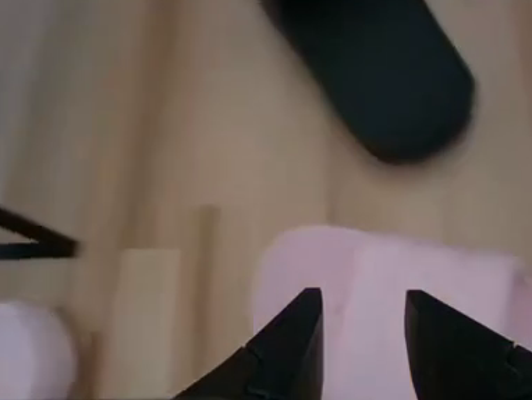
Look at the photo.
[request] Is the pink slide at (379,322) beyond where the jaws end up after a 20 centimeters advance along their pointing direction? (yes/no)
[reply] no
[request] Please say if the pink slide at (379,322) is on the left or right of the tool. Tell me briefly.
[reply] Right!
[request] Tool frame: the pink slide at (379,322)'s up/down offset from the tool axis? Tell me briefly.
[reply] Target offset 5.2 centimeters down.
